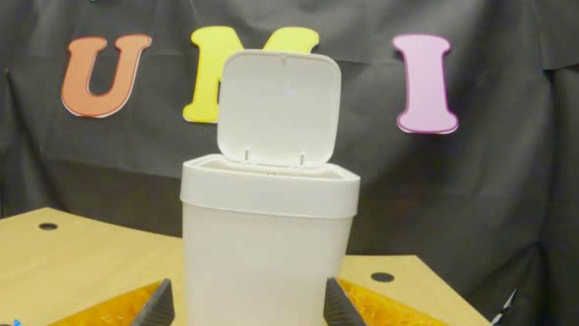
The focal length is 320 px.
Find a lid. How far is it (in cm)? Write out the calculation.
Position in the image: (279, 84)
Edges: (218, 103), (338, 113)
Apparent size = sqrt((338 - 218)^2 + (113 - 103)^2) = 120 px
Physical size: about 19.3 cm
Depth = focal length * physical size / apparent size = 320 * 19.3 / 120 = 51.5 cm
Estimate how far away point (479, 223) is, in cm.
66.7
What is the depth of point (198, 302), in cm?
34.4
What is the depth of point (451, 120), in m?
0.664
